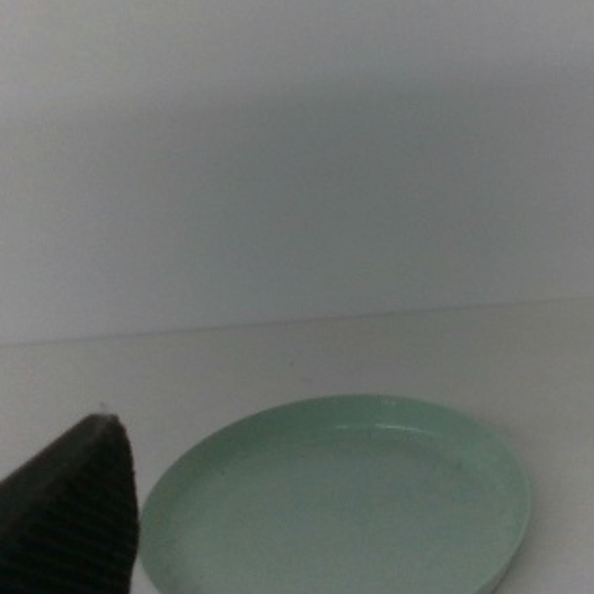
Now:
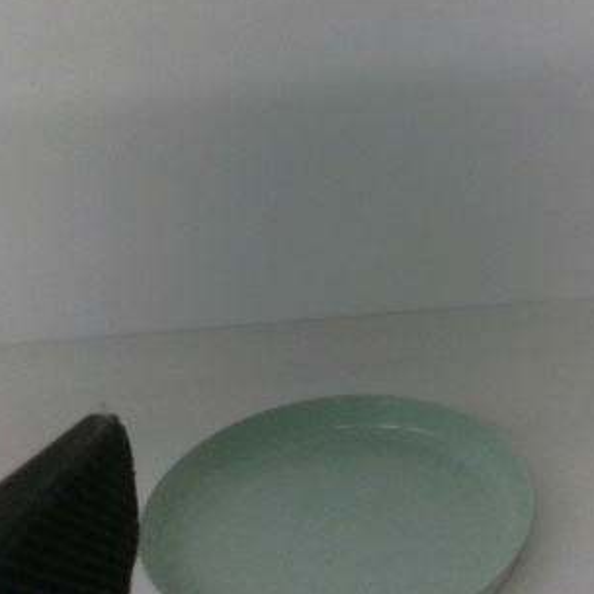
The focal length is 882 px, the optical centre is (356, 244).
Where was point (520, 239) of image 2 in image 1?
[518, 239]
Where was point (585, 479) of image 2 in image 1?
[582, 479]
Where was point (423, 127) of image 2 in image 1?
[421, 128]
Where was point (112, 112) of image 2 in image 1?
[110, 112]
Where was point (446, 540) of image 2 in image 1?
[445, 540]
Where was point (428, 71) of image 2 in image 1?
[427, 71]
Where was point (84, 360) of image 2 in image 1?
[83, 360]
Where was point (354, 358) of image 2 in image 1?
[353, 358]
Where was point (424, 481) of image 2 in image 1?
[423, 481]
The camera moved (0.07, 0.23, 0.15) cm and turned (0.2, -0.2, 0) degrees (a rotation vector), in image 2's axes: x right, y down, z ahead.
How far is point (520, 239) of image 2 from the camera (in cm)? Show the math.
Match in image 1: (518, 239)
Lens distortion: small
Without the rotation = (518, 239) rotated by (-0.2, 0.2, 0) degrees = (521, 242)
Shift in y = 242 − 239 = 3 px, too small to triangulate
Depth by eye ≈ 65.5 cm
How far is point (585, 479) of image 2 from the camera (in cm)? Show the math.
Match in image 1: (582, 479)
Lens distortion: small
Without the rotation = (582, 479) rotated by (-0.2, 0.2, 0) degrees = (585, 483)
Shift in y = 483 − 479 = 4 px, too small to triangulate
Depth by eye ≈ 46.0 cm
